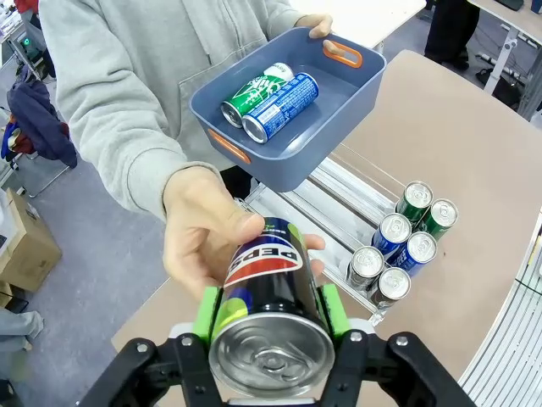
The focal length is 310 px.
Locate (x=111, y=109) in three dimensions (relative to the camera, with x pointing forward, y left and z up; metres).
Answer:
(0.367, 0.223, 0.132)

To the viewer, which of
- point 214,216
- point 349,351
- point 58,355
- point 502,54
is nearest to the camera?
point 349,351

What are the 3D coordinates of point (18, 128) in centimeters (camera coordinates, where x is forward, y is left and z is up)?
(161.9, 186.3, 56.2)

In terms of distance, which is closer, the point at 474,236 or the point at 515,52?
the point at 474,236

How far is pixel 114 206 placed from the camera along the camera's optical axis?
5.894 feet

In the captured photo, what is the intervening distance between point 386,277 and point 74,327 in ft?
5.901

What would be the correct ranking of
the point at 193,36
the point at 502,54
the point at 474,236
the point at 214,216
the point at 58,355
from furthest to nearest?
the point at 58,355 > the point at 502,54 > the point at 474,236 > the point at 193,36 > the point at 214,216

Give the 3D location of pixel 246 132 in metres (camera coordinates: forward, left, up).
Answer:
(0.469, 0.040, 0.114)

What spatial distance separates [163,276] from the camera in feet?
5.111

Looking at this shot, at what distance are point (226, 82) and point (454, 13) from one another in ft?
6.291

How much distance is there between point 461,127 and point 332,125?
21.08 inches

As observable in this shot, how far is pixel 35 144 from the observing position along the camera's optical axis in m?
1.649

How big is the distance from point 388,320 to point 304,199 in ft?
1.002

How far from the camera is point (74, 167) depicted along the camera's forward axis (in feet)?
6.563

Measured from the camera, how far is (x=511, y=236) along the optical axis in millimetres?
552

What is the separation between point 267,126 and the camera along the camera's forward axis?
1.417ft

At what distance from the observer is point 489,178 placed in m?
0.620

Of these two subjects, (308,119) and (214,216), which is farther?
(308,119)

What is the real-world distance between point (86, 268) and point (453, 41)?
287.3 cm

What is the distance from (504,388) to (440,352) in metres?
0.322

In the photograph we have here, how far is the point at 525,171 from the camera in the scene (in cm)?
61.2

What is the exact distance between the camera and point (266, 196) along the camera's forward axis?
0.667 meters

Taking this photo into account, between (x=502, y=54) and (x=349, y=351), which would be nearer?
(x=349, y=351)
